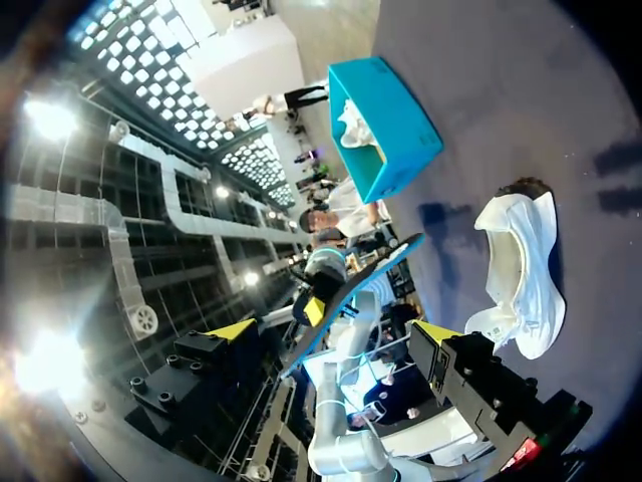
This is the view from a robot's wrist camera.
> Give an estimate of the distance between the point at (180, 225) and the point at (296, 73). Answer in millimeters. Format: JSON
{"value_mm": 5193}
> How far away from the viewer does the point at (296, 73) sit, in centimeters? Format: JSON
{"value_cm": 430.8}
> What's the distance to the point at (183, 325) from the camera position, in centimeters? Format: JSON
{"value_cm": 364.2}
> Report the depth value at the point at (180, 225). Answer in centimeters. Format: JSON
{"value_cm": 449.2}
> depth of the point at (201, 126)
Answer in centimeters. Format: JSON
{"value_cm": 488.5}
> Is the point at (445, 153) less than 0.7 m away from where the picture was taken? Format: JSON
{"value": true}
